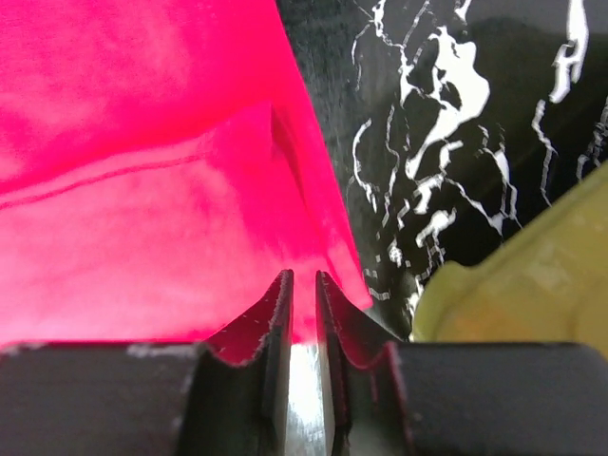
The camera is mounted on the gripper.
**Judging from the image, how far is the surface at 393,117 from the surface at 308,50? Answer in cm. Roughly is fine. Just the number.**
4

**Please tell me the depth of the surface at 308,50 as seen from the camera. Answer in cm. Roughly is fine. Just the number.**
13

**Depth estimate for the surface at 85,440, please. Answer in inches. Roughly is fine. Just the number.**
1

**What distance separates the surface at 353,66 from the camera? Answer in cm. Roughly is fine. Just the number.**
14

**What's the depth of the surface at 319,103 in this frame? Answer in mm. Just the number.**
141

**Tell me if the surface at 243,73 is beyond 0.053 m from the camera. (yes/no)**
Yes

